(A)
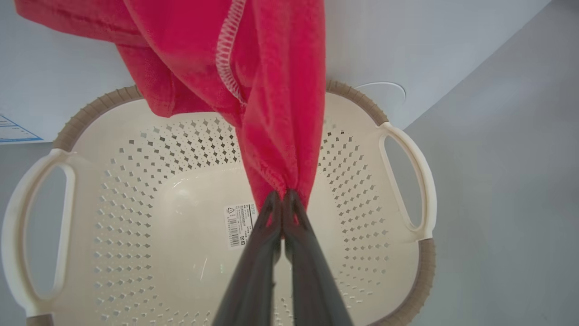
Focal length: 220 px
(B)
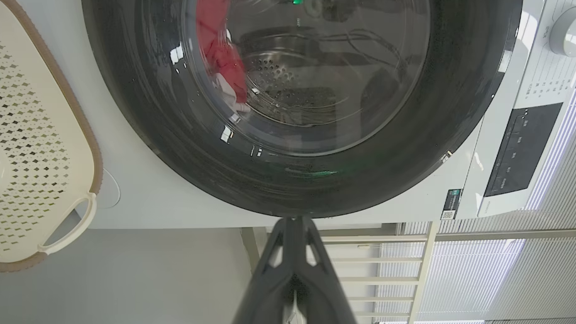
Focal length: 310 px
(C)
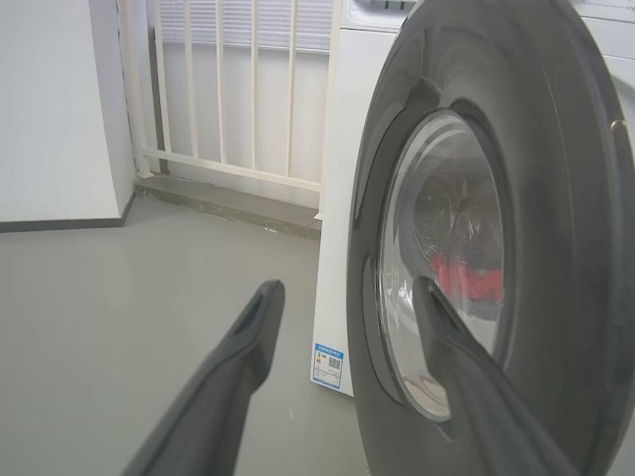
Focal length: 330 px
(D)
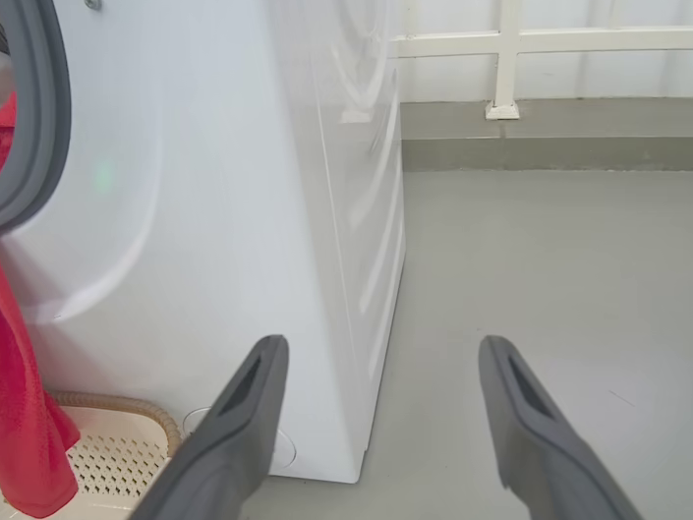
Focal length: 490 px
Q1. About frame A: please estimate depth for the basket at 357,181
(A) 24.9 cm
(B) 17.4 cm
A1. (A)

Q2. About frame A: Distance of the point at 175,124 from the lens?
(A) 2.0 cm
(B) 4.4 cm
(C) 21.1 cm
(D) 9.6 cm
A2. (C)

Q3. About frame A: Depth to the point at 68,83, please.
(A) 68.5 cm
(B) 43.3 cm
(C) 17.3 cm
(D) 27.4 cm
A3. (C)

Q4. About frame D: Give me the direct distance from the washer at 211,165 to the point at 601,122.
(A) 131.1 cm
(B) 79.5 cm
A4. (B)

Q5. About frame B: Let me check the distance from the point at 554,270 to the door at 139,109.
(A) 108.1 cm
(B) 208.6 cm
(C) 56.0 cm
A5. (B)

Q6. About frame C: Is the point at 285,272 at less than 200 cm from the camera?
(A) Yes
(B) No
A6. (A)

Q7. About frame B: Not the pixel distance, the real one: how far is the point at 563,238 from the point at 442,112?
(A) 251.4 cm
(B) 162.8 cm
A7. (B)

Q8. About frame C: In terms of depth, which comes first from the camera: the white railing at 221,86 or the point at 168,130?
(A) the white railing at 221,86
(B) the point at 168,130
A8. (A)

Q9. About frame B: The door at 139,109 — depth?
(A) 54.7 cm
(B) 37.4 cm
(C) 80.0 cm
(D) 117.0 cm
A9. (B)

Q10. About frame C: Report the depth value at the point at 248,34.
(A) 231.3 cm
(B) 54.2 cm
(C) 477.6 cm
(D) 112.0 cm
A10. (D)

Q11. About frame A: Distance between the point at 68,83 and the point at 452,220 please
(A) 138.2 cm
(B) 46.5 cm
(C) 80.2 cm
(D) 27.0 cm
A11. (B)

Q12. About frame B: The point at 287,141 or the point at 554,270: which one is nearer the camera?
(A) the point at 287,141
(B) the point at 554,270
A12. (A)

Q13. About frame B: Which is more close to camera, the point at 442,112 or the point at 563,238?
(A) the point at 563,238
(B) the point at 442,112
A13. (B)

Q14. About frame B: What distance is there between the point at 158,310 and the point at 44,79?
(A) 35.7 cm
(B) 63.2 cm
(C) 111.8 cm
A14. (B)

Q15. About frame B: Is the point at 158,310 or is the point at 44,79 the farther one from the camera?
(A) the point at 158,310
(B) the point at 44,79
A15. (A)

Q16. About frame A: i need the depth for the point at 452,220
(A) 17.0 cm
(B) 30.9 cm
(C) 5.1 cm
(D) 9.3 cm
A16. (B)

